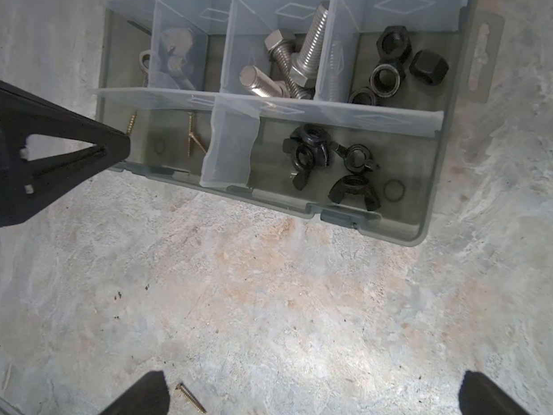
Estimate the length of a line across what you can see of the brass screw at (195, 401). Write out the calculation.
Physical size ≈ 4.0 cm
Endpoints: (177, 384), (206, 412)
Size in the image = √((206 − 177)² + (412 − 384)²) = 40 px
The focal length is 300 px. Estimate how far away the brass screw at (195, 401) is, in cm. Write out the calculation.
Depth = focal length × physical size / size in the image = 300 × 4.0 / 40 = 30.0 cm
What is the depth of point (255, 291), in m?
0.272
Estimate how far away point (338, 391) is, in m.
0.242
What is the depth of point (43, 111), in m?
0.185
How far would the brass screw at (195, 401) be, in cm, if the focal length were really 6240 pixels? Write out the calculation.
Depth = focal length × physical size / size in the image = 6240 × 4.0 / 40 = 624.0 cm
